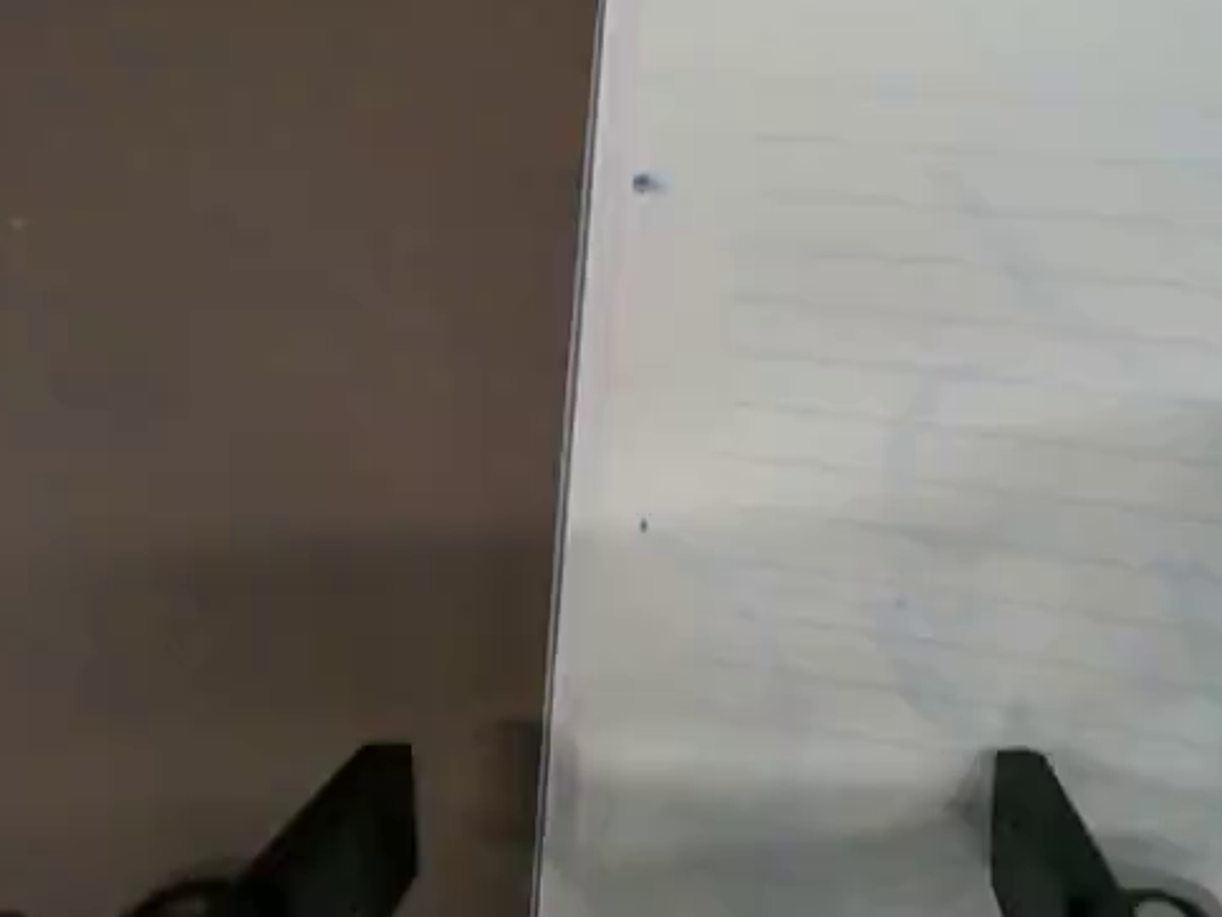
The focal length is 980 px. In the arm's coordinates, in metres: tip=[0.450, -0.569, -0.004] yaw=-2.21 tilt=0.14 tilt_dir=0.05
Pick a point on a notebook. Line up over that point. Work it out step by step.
Notebook: pixel (1066, 375)
Spot straight below the gripper: (707, 763)
Error right in the picture ≈ 0.055 m
Error up in the picture ≈ 0.061 m
Picture right, in the arm's axes = (cos(yaw), sin(yaw)) = (cos(-2.21), sin(-2.21)) = (-0.597, -0.803)
Picture up, in the arm's axes = (-sin(yaw), cos(yaw)) = (0.803, -0.597)
Move = error right × picture right + error up × picture up = 0.055 × (-0.597, -0.803) + 0.061 × (0.803, -0.597) = (0.016, -0.081) m
Goal = tip + move = (0.450, -0.569) + (0.016, -0.081) = (0.466, -0.650) m
Length of the move = √(0.016² + (-0.081)²) = 0.083 m
Already lined up (within 0.02 m)? 0.083 ≥ 0.02, so no
